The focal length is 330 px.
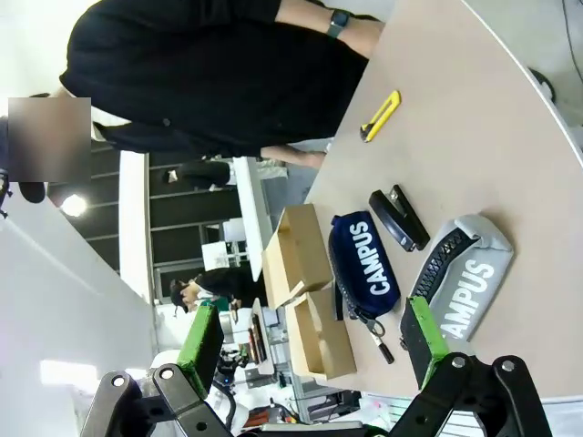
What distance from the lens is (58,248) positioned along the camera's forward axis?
8.401 feet

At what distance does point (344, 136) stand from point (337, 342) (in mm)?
519

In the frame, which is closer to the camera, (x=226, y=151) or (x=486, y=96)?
(x=486, y=96)

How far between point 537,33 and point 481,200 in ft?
3.262

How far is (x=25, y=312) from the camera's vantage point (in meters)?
1.800

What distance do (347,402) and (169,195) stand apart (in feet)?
15.893

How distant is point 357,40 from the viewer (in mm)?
625

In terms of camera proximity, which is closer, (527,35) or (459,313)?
(459,313)

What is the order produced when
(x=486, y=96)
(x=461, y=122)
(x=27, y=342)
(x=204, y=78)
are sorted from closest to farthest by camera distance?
(x=486, y=96)
(x=461, y=122)
(x=204, y=78)
(x=27, y=342)

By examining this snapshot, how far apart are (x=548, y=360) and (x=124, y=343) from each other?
4564 millimetres

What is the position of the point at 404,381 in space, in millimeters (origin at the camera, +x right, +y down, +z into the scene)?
(226, 312, 583)

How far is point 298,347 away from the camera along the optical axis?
1.037 metres

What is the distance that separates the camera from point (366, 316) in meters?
0.585

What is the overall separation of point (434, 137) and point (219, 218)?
5.999m

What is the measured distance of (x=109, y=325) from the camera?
3460 mm

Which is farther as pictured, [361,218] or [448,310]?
[361,218]

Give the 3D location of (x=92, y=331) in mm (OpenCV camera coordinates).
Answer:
(-2079, 1117, 2920)

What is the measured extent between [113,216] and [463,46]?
6.094 meters

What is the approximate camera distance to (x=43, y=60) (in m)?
2.951

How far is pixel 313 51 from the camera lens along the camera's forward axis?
2.227ft

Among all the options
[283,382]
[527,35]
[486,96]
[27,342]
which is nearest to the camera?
[486,96]

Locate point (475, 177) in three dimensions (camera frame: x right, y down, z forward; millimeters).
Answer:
(233, -59, 371)

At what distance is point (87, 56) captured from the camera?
55.6cm
